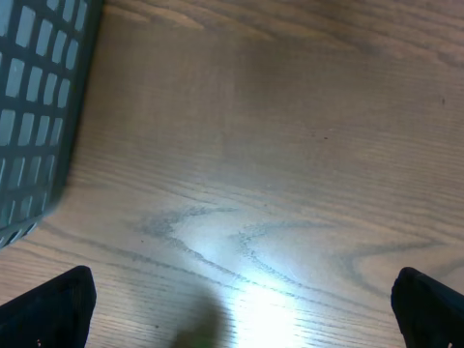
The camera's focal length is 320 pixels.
The move that takes the tool tip to the gray basket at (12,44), in its own frame, is 154 mm to the left, 59 mm up and 156 mm forward.
